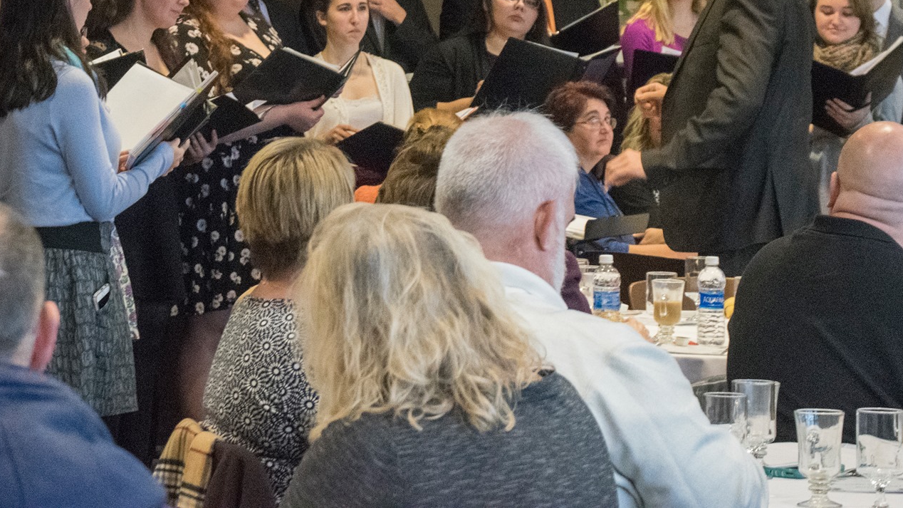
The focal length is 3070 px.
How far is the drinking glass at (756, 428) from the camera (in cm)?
532.5
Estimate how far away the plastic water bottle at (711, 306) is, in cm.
751.0
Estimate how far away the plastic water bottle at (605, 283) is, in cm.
781.8
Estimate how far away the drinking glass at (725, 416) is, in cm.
529.4
